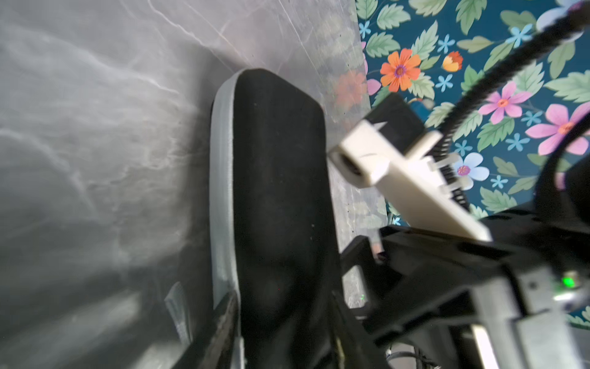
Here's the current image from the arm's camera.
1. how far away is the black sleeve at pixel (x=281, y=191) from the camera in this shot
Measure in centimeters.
11.3 cm
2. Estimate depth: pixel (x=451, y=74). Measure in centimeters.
47.3 cm
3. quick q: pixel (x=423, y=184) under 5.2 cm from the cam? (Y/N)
N
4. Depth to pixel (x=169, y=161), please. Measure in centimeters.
9.9 cm
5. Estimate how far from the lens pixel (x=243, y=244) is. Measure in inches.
3.7 in
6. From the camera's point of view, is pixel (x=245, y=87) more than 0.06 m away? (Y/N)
Y
